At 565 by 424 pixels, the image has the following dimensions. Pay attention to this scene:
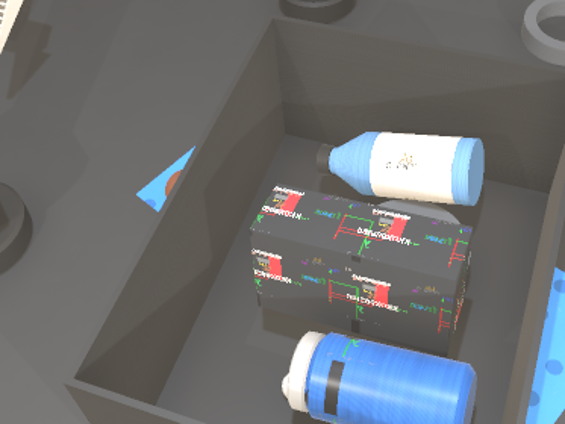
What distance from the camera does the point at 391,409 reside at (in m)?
0.614

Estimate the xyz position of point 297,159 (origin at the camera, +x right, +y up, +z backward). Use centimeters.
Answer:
(1.7, 5.7, -87.8)

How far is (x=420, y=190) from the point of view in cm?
74.3

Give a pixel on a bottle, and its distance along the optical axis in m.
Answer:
[408, 167], 0.739 m

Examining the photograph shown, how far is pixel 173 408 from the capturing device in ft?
2.361

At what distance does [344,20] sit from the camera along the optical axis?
101.3 cm

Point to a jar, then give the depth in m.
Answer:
[383,389], 0.618 m

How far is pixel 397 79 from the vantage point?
2.537 feet

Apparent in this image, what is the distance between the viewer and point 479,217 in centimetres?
81.5

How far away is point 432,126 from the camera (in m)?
0.808

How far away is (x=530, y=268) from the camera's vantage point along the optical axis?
0.776 meters

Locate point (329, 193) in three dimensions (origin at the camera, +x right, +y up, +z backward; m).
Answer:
(0.050, 0.020, -0.848)
